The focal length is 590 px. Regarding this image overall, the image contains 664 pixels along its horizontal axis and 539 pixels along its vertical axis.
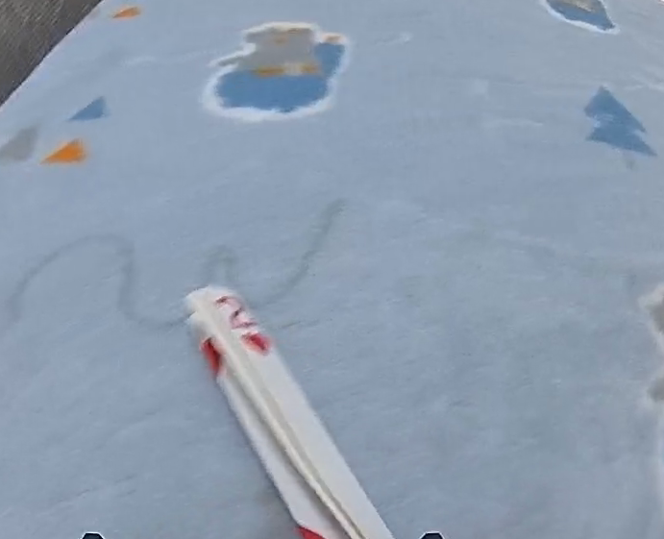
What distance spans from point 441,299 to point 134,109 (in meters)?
0.144

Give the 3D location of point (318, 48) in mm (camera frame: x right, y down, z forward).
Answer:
(-4, -103, 262)

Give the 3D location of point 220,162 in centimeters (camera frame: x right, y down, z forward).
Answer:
(-3.7, -3.8, 20.2)

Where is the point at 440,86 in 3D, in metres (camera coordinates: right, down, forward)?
(0.047, -0.080, 0.245)

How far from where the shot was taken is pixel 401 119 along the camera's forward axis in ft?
0.737

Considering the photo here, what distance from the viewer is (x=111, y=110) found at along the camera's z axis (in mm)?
225

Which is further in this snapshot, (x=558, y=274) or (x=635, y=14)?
(x=635, y=14)

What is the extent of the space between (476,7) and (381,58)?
101 millimetres

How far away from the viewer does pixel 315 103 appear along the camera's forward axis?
0.751 feet

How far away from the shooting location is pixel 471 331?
0.160m

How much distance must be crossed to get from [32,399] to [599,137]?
0.234 metres

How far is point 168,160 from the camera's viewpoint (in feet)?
0.664

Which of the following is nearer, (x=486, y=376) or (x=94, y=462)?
(x=94, y=462)

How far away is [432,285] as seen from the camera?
170 mm

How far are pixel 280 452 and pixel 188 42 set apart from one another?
0.210 m

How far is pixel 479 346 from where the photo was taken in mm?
157

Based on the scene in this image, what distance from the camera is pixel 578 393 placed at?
0.489 feet

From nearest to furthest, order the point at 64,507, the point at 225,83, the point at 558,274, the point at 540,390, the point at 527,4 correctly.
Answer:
the point at 64,507, the point at 540,390, the point at 558,274, the point at 225,83, the point at 527,4

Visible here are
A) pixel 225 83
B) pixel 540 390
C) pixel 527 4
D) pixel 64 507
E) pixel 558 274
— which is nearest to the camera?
pixel 64 507

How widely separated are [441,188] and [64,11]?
65.5 cm

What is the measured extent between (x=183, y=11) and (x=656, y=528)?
1.009 ft

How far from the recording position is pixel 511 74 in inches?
10.23

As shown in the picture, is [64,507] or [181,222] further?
[181,222]
